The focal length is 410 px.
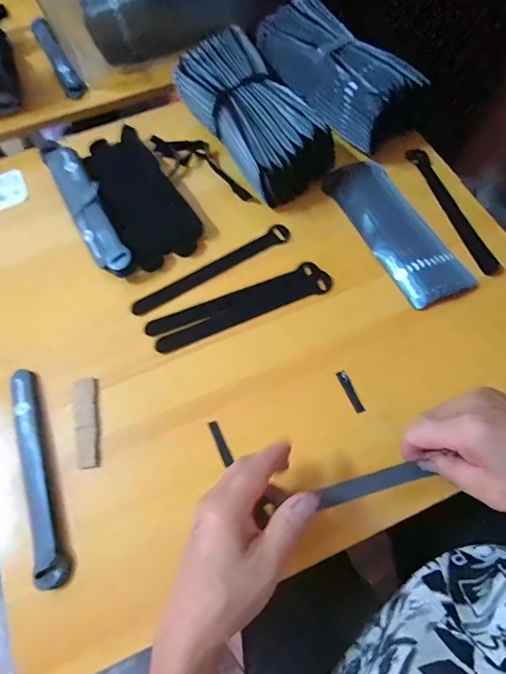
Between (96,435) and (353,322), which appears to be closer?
(96,435)

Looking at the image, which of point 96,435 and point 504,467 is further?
point 96,435

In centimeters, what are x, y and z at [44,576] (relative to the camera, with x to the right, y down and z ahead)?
(-17.0, 19.6, 33.4)

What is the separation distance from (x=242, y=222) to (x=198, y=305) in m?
0.121

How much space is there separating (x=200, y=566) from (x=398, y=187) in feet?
1.532

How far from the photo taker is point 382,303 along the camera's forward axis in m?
0.442

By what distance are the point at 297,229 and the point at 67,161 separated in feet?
0.958

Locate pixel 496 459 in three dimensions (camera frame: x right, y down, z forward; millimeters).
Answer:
(149, 75, 250)

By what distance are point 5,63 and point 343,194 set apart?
497 millimetres

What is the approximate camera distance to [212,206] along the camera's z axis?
1.649ft

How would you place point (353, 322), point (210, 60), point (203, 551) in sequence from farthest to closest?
point (210, 60) → point (353, 322) → point (203, 551)

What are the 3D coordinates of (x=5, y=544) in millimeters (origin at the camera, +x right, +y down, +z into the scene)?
(-213, 179, 351)

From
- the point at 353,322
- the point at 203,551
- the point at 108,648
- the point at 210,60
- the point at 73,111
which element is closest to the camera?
the point at 203,551

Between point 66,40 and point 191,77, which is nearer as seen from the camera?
point 191,77

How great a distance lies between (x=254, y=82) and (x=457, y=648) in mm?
537

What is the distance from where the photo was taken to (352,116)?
1.583ft

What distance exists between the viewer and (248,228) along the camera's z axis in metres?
0.484

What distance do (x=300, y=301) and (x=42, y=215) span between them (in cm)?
36.1

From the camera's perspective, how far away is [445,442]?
0.870ft

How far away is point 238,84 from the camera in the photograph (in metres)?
0.469

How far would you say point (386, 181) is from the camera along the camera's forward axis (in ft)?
1.645

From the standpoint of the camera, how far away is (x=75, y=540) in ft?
1.158

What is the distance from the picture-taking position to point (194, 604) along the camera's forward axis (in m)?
0.238
